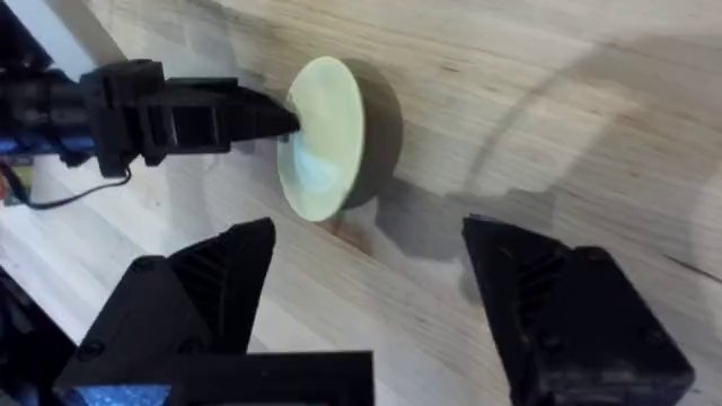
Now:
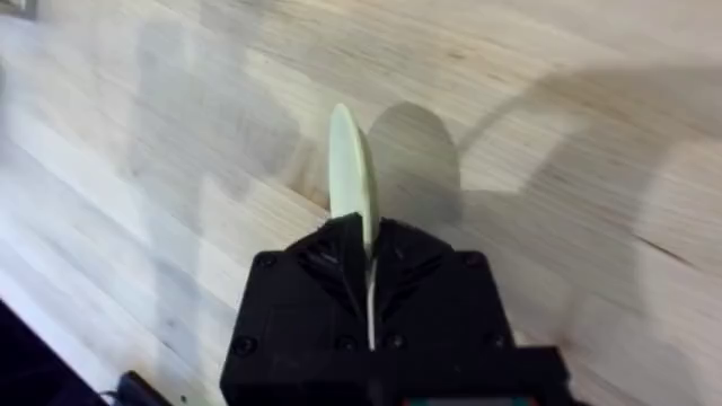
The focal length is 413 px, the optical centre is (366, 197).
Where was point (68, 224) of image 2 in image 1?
[105, 254]
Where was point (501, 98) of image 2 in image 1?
[501, 111]
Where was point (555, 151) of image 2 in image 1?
[565, 165]
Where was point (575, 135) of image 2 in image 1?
[586, 147]
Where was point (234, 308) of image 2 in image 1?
[256, 333]
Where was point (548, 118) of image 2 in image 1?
[555, 130]
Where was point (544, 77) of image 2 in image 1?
[546, 85]
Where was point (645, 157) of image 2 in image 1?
[669, 167]
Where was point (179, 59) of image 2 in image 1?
hidden
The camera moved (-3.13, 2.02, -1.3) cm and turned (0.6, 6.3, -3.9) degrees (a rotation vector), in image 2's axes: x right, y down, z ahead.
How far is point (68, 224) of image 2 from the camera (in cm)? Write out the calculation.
Same point in image 1: (105, 254)
Lens distortion: small
With the camera's turn undone = (105, 254) rotated by (-0.6, -6.3, 3.9) degrees = (32, 242)
Disparity in x = 32 - 68 = -36 px
Pixels from centre = 32 - 366 = -334 px
Depth = (focal length · move right - pixels from centre · move ahead) / disparity = (413 · (-3.13) - (-334) · (-1.3)) / (-36) = (-1292.69 - 434.2) / (-36) = -1726.89 / (-36) = 48.0 cm
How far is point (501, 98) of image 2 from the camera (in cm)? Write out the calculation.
Same point in image 1: (501, 111)
Lens distortion: small
With the camera's turn undone = (501, 111) rotated by (-0.6, -6.3, 3.9) degrees = (457, 126)
Disparity in x = 457 - 501 = -44 px
Pixels from centre = 457 - 366 = 91 px
Depth = (focal length · move right - pixels from centre · move ahead) / disparity = (413 · (-3.13) - 91 · (-1.3)) / (-44) = (-1292.69 - (-118.3)) / (-44) = -1174.39 / (-44) = 26.7 cm
